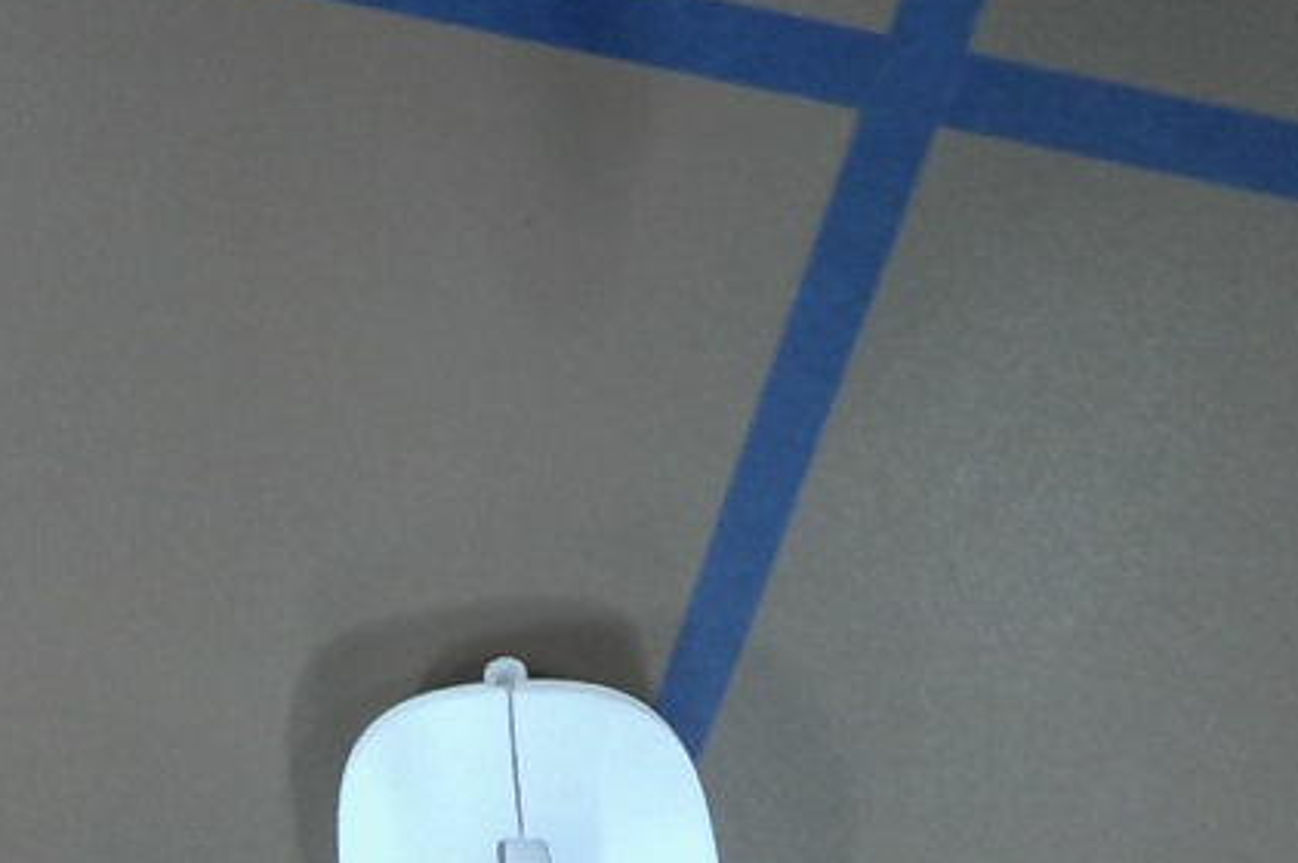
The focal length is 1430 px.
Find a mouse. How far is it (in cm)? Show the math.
Location: (525, 827)
Opposite edges: (337, 826), (710, 826)
Span in the image = 710 - 337 = 373 px
Physical span ≈ 5.4 cm
Distance from the camera = focal length * physical span / span in the image = 1430 * 5.4 / 373 = 20.7 cm
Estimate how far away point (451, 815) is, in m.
0.204
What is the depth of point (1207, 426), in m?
0.197
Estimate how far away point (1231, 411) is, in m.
0.196
